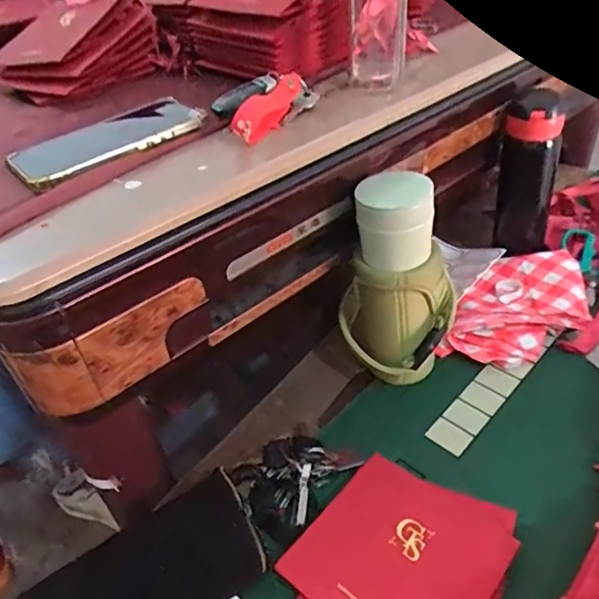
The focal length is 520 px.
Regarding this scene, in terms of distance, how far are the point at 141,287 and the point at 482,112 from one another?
1.386ft

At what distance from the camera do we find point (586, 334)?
58.6 cm

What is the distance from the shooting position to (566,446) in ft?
1.634

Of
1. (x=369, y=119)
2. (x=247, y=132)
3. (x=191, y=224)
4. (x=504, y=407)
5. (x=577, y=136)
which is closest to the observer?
(x=191, y=224)

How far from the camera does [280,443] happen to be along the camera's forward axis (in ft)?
1.662

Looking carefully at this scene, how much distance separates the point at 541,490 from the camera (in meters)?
0.472

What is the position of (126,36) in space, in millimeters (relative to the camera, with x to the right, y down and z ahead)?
(-185, -282, 562)

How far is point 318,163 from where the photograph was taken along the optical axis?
0.450 metres

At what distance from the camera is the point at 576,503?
461 mm

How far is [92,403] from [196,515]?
14.5 centimetres

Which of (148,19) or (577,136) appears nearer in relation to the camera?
(148,19)

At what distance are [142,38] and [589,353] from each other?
0.602 metres

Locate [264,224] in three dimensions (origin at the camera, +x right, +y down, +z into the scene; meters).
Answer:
(-0.029, -0.063, 0.438)

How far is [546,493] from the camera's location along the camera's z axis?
1.537 feet

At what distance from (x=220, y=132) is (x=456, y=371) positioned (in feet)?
1.144

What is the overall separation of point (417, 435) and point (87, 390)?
0.312 metres

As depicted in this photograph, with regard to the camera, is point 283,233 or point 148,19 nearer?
point 283,233

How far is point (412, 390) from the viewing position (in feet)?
1.826

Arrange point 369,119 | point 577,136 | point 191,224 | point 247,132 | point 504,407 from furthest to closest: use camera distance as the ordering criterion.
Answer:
1. point 577,136
2. point 504,407
3. point 369,119
4. point 247,132
5. point 191,224

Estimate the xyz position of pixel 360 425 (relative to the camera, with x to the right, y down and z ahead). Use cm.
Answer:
(6.2, 12.6, 52.7)

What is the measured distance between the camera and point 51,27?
59.1cm

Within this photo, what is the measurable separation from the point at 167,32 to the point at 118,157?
0.871 ft

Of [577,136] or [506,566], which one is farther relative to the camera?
[577,136]
